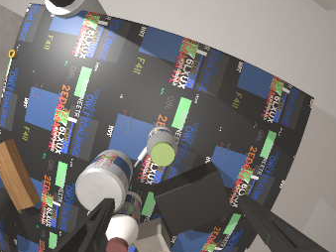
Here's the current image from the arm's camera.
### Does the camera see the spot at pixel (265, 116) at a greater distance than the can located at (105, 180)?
Yes.

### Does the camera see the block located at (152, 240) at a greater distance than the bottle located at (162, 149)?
Yes.

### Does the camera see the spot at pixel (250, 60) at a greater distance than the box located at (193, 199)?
Yes.

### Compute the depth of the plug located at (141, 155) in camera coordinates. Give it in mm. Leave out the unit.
370

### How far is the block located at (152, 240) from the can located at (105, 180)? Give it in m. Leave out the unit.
0.166

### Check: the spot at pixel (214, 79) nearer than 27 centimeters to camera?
No.

